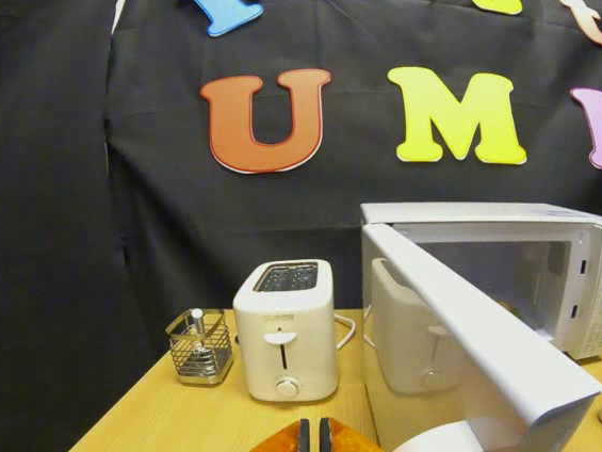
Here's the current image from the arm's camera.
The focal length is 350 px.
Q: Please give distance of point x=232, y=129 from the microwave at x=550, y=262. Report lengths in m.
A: about 0.70 meters
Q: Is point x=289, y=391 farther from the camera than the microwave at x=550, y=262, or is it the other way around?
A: the microwave at x=550, y=262
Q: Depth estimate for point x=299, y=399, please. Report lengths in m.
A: about 0.37 meters
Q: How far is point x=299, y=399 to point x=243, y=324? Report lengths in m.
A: about 0.13 meters
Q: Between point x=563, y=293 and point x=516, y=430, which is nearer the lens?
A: point x=516, y=430
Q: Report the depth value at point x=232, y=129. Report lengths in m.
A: about 0.74 meters
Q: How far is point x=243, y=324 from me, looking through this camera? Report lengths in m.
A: about 0.36 meters
